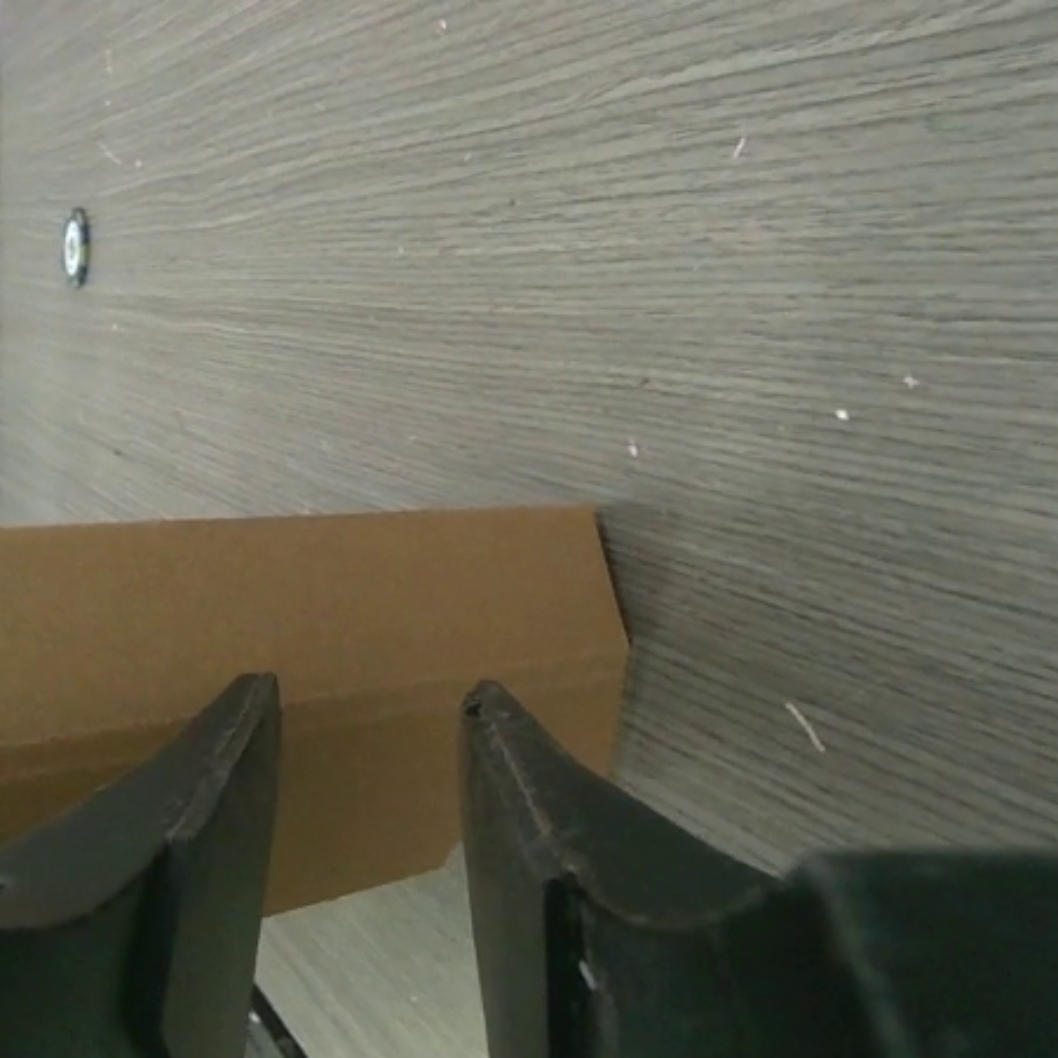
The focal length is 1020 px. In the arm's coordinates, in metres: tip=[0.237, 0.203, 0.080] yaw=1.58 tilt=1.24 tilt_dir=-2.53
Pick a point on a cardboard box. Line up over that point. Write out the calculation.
Cardboard box: pixel (45, 643)
Where the gripper would land: (690, 676)
Gap right in the image ≈ -0.021 m
Gap up in the image ≈ 0.008 m
Image right, in the arm's axes = (cos(yaw), sin(yaw)) = (cos(1.58), sin(1.58)) = (-0.009, 1.000)
Image up, in the arm's axes = (-sin(yaw), cos(yaw)) = (-1.000, -0.009)
Move = gap right * image right + gap up * image up = -0.021 * (-0.009, 1.000) + 0.008 * (-1.000, -0.009) = (-0.008, -0.021) m
Goal = tip + move = (0.237, 0.203) + (-0.008, -0.021) = (0.229, 0.182) m
Distance to move = sqrt((-0.008)^2 + (-0.021)^2) = 0.022 m
Lined up to begin with (within 0.02 m)? 0.022 >= 0.02, so no
